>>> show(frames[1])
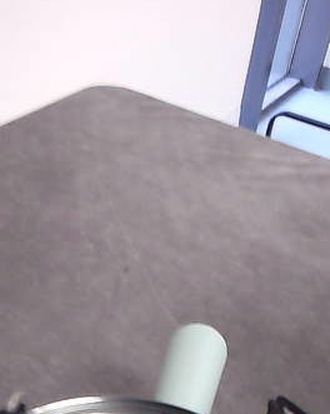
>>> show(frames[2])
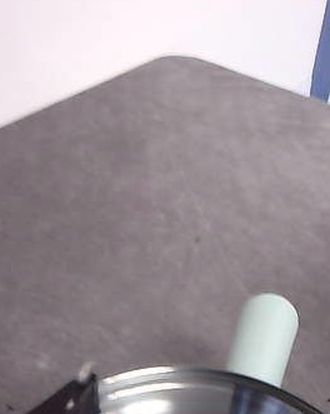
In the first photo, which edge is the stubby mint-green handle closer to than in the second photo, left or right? left
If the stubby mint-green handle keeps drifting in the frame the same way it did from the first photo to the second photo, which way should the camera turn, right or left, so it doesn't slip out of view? right
